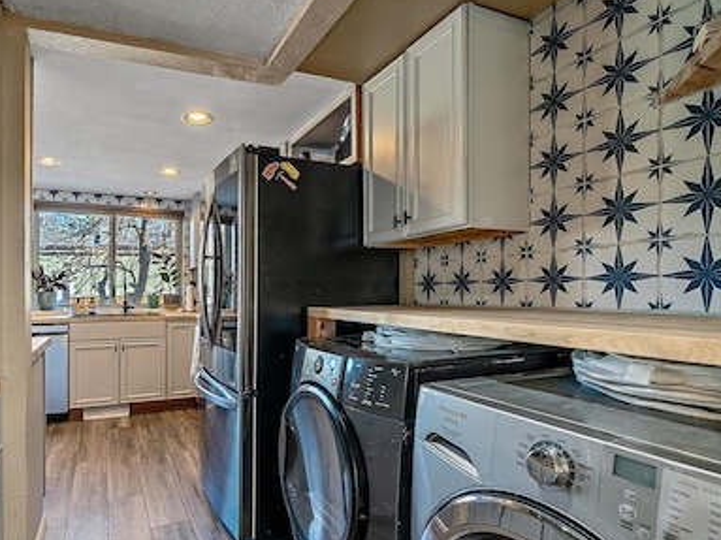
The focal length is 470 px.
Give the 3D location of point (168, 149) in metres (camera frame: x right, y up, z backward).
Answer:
(-1.41, 0.86, -3.33)

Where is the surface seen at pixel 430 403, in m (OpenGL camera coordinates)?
(0.14, -0.30, -1.04)

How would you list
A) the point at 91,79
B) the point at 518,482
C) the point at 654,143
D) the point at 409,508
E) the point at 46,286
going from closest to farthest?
the point at 518,482
the point at 409,508
the point at 654,143
the point at 91,79
the point at 46,286

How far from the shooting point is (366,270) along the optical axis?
2259mm

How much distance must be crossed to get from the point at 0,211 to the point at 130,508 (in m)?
1.61

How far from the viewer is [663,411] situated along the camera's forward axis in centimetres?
92

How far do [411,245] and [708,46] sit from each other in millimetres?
1233

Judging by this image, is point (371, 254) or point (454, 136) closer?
point (454, 136)

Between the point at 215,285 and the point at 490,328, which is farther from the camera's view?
the point at 215,285

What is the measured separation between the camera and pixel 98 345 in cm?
378

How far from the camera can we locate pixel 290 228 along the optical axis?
2.03 metres

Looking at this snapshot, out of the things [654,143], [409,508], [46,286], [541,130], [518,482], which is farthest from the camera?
[46,286]

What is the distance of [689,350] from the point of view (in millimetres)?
839

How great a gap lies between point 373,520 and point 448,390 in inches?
17.1

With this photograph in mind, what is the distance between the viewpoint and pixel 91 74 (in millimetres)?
2190

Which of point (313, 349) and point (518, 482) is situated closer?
point (518, 482)

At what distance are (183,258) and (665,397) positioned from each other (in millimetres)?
4777

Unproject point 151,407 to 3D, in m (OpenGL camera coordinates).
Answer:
(-1.95, -1.27, -4.02)

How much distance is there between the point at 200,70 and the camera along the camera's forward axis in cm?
198

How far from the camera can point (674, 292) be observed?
4.83ft

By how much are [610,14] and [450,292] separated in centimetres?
107

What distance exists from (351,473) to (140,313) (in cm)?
369

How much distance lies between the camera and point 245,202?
1.94 m
